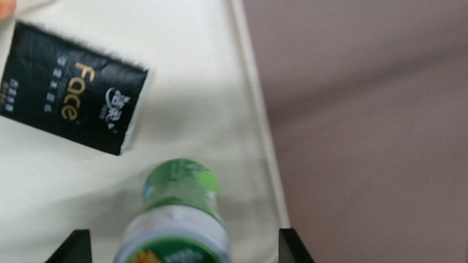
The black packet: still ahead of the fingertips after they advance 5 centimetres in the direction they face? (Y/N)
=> N
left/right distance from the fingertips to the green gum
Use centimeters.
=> Left by 0.4 centimetres
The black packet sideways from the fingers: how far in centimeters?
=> Left by 6.2 centimetres
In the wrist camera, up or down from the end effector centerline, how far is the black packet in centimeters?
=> Up by 6.3 centimetres
